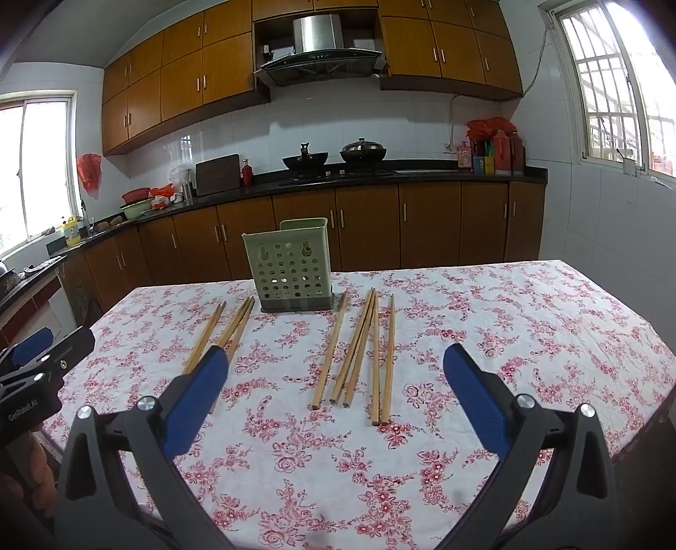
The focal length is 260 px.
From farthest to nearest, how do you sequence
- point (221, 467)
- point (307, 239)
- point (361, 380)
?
point (307, 239), point (361, 380), point (221, 467)

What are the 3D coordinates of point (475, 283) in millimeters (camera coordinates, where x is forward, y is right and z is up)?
(470, 278, -15)

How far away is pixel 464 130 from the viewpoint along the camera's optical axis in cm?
173.8

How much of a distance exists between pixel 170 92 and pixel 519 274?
7.658 feet

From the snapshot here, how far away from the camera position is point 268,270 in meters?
0.41

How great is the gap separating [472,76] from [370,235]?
1.45 metres

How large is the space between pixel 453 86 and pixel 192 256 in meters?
2.32

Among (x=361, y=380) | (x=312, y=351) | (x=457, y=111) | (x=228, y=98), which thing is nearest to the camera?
(x=361, y=380)

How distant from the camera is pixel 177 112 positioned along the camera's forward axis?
1.38 meters

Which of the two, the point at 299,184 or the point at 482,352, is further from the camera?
the point at 299,184

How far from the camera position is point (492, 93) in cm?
142.5

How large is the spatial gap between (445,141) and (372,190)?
0.97 meters

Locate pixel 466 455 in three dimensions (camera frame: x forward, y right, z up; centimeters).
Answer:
(17.3, 11.9, -16.3)

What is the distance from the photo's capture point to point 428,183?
1.42 metres

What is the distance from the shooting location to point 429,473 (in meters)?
0.17

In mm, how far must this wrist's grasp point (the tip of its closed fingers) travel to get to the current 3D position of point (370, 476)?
145

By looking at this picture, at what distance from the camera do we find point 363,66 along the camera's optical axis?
4.589 feet

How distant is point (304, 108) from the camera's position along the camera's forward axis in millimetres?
1731

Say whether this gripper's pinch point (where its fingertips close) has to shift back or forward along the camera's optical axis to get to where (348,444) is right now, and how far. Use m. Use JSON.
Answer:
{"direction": "forward", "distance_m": 0.078}

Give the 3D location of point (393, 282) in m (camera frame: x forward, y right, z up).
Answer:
(0.508, 0.113, -0.013)

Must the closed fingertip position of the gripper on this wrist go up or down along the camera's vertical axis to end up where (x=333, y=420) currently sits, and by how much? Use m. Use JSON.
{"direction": "down", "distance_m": 0.110}

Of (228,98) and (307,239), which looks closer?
(307,239)

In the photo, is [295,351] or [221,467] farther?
[295,351]

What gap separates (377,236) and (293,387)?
1374 millimetres

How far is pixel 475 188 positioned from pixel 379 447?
5.384ft

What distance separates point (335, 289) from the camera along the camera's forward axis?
19.81 inches

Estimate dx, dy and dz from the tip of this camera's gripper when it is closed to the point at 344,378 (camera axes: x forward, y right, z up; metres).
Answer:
(0.159, 0.008, -0.083)
